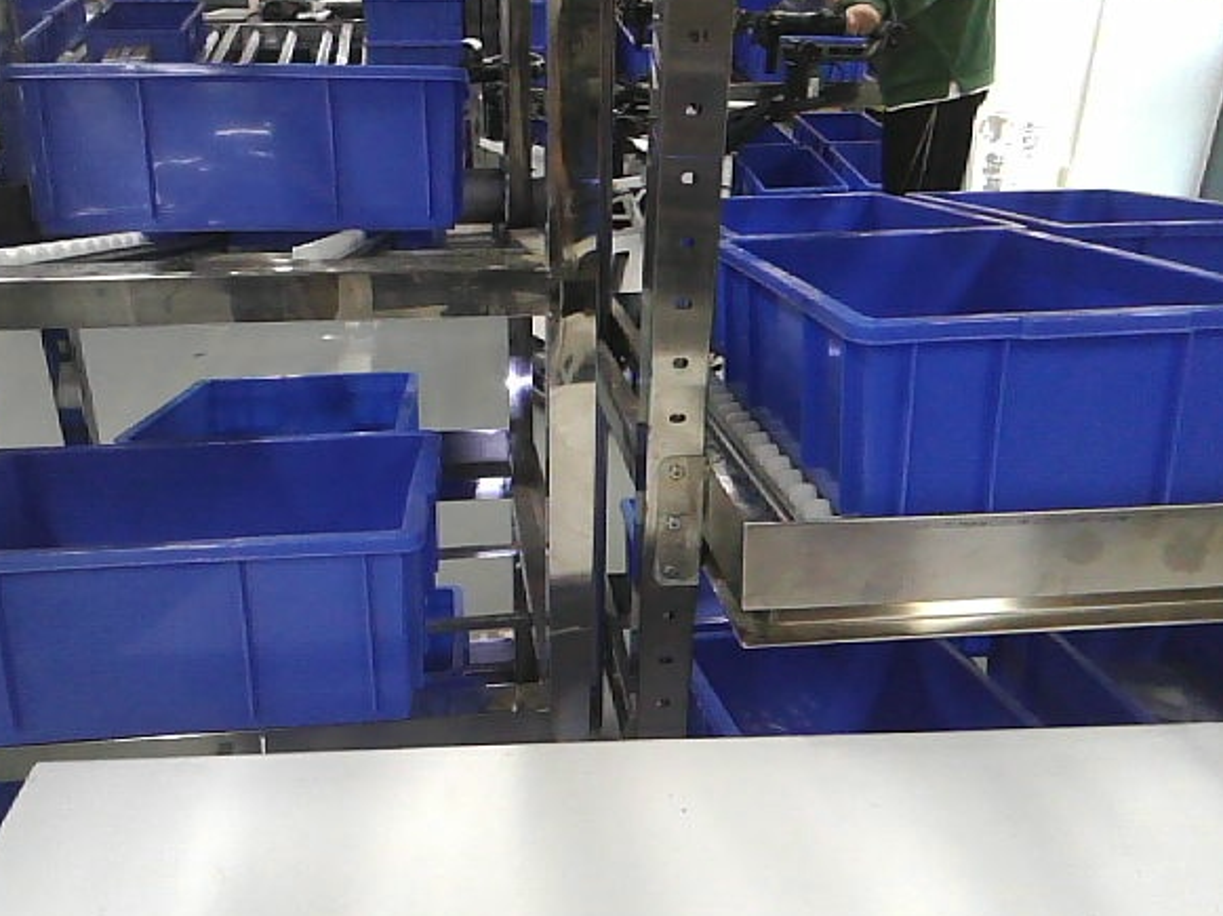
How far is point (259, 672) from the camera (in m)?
0.871
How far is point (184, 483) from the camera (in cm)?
116.1
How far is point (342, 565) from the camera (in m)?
0.844
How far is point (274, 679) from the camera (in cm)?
87.6
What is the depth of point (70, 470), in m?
1.147
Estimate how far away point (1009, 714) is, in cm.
120.7
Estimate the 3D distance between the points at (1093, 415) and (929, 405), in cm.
12.7
